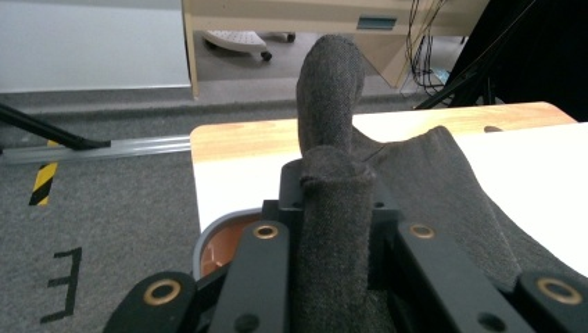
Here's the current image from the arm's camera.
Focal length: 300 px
Please determine whether the spot at pixel (x=122, y=232) is closer to the camera than the spot at pixel (x=352, y=287). (Y/N)
Answer: N
how far away is the spot at pixel (x=379, y=86) from the spot at pixel (x=352, y=287)
Answer: 1.866m
The spot at pixel (x=379, y=86) or the spot at pixel (x=108, y=146): which one is farther away from the camera?
Answer: the spot at pixel (x=379, y=86)
Of the spot at pixel (x=223, y=244) and the spot at pixel (x=230, y=60), is the latter farther from the camera? (Y/N)
Answer: Y
In the actual world, the spot at pixel (x=223, y=244) is how far from the spot at pixel (x=122, y=232)?
Answer: 0.865m
Depth to the spot at pixel (x=79, y=31), please.
Answer: 1.081m
